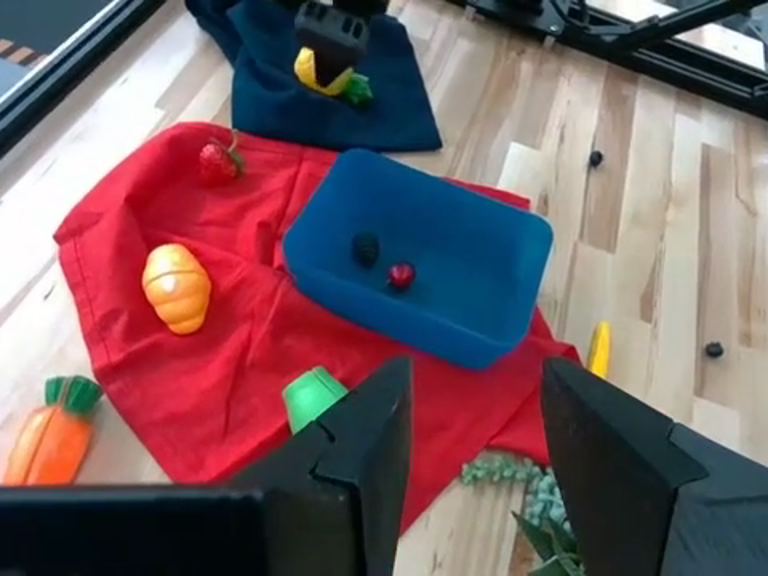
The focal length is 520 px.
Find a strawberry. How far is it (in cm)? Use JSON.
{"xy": [218, 157], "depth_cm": 44.6}
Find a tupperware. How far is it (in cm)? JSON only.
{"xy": [468, 304], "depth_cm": 45.5}
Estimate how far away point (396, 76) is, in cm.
57.7
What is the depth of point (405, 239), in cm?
47.2
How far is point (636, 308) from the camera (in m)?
0.492
